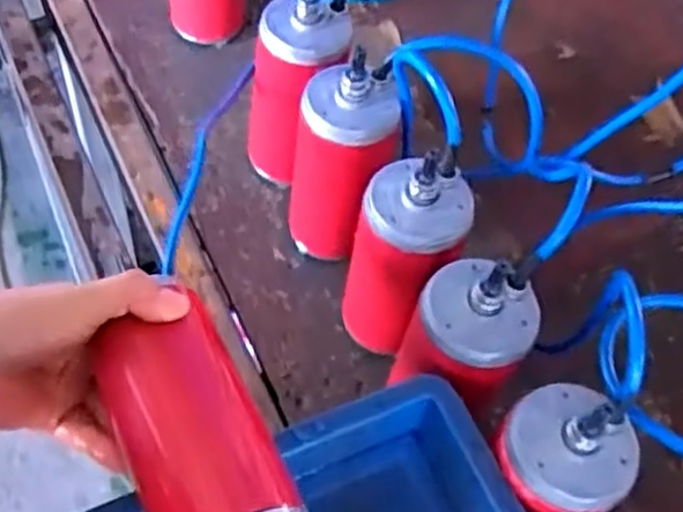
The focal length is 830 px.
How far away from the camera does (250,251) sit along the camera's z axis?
0.740m

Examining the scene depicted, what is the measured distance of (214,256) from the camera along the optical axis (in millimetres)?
737

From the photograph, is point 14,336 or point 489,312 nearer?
point 14,336

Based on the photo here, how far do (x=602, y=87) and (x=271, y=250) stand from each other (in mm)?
414

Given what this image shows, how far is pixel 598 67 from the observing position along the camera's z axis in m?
0.910

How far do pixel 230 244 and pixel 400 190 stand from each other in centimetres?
22.3

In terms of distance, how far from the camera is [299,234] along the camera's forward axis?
74.5 centimetres

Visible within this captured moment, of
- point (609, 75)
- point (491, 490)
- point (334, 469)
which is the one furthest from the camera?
point (609, 75)

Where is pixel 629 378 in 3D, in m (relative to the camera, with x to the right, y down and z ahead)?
(0.158, 0.068, 0.473)

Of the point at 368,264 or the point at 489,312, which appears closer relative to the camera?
the point at 489,312

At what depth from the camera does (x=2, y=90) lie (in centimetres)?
177.2

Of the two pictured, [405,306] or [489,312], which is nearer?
[489,312]

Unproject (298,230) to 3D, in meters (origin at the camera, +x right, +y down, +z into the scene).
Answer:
(-0.039, -0.023, 0.743)

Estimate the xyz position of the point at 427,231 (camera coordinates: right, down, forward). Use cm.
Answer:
(5.6, -1.6, 55.9)

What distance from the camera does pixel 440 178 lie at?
1.854ft

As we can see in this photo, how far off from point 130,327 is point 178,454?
0.249 ft

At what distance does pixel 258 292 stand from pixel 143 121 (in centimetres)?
22.4

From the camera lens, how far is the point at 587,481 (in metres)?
0.478

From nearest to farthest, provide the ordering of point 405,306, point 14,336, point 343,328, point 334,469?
point 14,336
point 334,469
point 405,306
point 343,328

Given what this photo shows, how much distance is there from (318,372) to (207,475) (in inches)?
9.24

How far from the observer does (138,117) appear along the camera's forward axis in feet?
2.623

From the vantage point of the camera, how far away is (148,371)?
1.495ft

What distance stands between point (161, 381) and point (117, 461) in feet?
0.195
